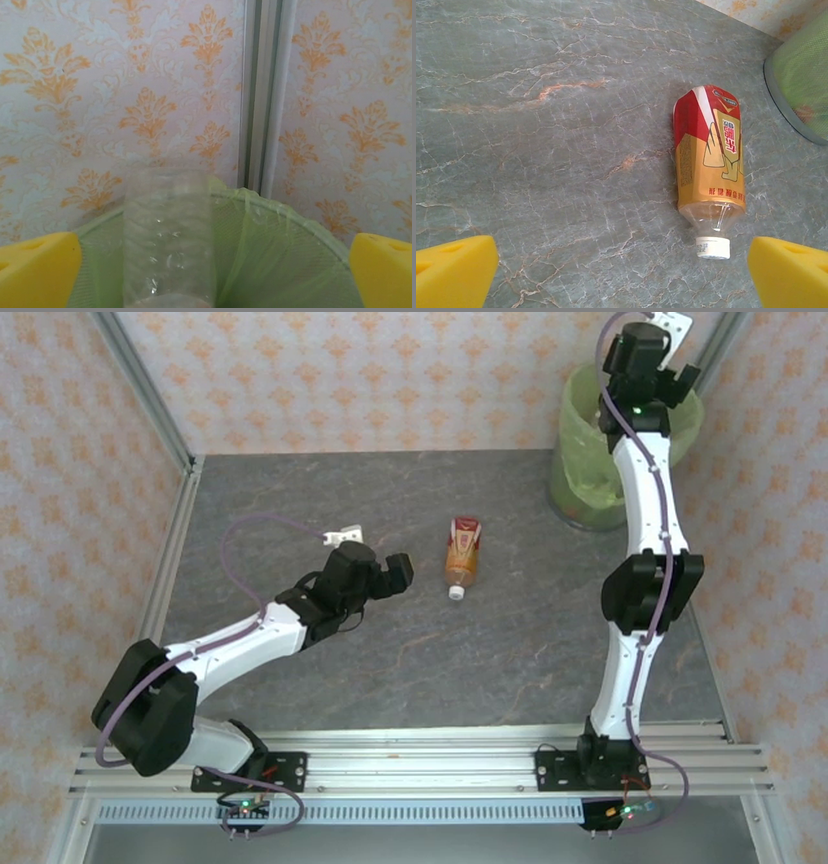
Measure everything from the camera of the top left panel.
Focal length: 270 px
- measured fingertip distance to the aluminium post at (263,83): 232 millimeters
